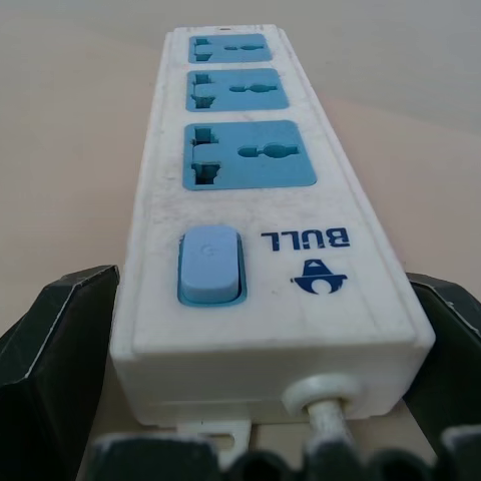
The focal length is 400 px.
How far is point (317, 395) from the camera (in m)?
0.070
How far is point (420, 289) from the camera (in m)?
0.081
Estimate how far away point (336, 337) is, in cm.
6.4
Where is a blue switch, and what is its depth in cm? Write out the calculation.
Location: (211, 267)
Edges: (179, 265), (241, 265)
Size in the image = 241 − 179 = 62 px
Actual size ≈ 1.1 cm
Distance = focal length × actual size / size in the image = 400 × 1.1 / 62 = 7.1 cm
